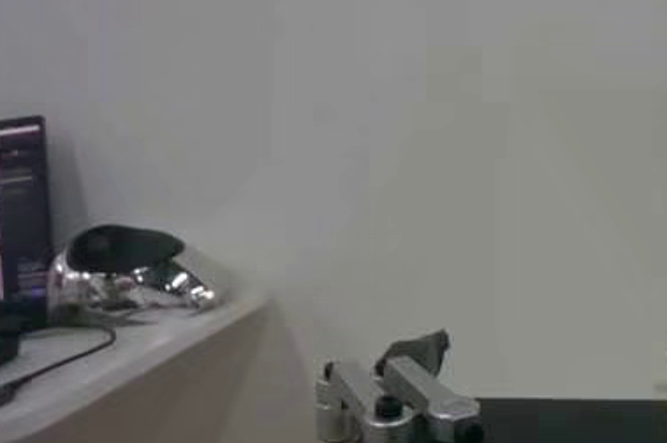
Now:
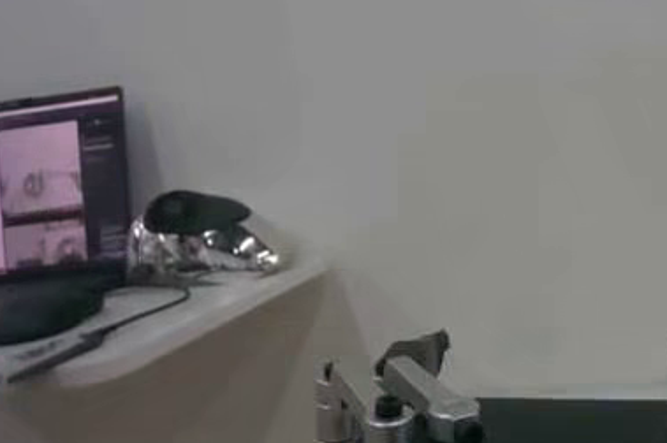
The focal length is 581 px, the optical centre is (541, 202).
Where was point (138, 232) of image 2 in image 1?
[60, 270]
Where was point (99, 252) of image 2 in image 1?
[17, 290]
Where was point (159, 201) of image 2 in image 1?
[83, 237]
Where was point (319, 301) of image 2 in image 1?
[259, 335]
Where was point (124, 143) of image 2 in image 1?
[45, 175]
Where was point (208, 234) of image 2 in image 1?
[138, 271]
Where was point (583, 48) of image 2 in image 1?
[525, 78]
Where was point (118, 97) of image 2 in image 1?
[39, 127]
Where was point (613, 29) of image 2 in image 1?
[554, 60]
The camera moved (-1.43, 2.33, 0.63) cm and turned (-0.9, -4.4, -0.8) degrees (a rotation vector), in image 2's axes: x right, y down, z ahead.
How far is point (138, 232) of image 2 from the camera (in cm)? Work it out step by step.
In image 1: (60, 270)
Lens distortion: small
Without the rotation = (60, 270) rotated by (0.9, 4.4, 0.8) degrees = (131, 251)
Shift in y = 251 - 232 = 19 px
Pixels from centre = 251 - 202 = 49 px
Depth = (focal length * move down - pixels from centre * move ahead) / shift = (581 * 2.33 - 49 * 0.63) / 19 = (1353.73 - 30.87) / 19 = 1322.86 / 19 = 69.6 cm
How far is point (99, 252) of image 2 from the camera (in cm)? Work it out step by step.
In image 1: (17, 290)
Lens distortion: too large to triangulate
Estimated depth ~ 74.5 cm
